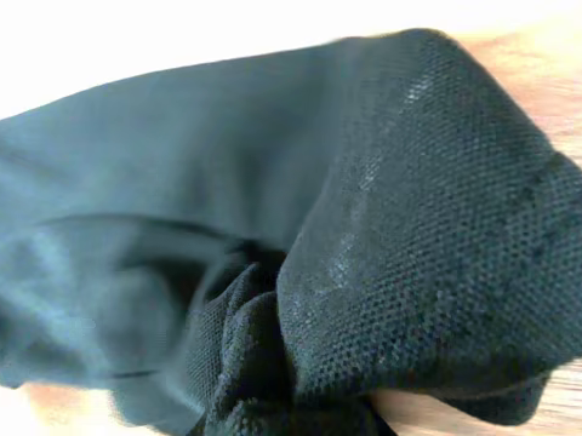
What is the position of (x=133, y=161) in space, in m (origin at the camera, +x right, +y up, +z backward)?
(-0.065, 0.023, -0.163)

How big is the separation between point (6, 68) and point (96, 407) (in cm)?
20.5

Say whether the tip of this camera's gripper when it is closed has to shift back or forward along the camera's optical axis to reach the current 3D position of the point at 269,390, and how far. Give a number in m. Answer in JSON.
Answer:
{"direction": "back", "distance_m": 0.023}

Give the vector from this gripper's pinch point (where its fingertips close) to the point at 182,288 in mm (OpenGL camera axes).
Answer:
(-43, 8, -55)

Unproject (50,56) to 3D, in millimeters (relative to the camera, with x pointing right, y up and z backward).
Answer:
(-116, 78, -190)

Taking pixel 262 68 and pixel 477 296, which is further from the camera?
pixel 262 68

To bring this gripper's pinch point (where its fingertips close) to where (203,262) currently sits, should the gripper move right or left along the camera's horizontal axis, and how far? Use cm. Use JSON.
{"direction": "left", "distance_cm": 3.3}

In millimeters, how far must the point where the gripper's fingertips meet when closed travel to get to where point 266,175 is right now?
59

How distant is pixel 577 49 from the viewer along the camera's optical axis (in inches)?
3.10

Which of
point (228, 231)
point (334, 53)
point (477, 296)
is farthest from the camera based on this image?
point (228, 231)

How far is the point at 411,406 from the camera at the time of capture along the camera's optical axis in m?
0.121

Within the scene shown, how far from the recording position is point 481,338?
6.7cm

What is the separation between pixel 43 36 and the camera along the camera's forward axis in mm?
189

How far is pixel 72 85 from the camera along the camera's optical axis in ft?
0.608

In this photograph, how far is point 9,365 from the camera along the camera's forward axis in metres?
0.254

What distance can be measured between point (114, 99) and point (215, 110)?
5.7cm

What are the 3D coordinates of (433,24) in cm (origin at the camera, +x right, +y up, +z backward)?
(3.4, 4.6, -9.3)

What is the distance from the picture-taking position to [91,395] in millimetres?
248

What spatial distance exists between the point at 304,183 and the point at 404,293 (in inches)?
2.26

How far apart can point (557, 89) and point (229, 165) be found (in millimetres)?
94

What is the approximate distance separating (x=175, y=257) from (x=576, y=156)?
130mm

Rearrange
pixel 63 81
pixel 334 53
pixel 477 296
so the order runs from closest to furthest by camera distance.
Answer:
pixel 477 296 < pixel 334 53 < pixel 63 81

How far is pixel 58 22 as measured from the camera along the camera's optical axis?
179 mm

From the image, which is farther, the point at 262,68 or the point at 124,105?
the point at 124,105

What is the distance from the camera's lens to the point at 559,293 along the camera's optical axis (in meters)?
0.064

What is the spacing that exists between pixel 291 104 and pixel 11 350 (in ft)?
0.842
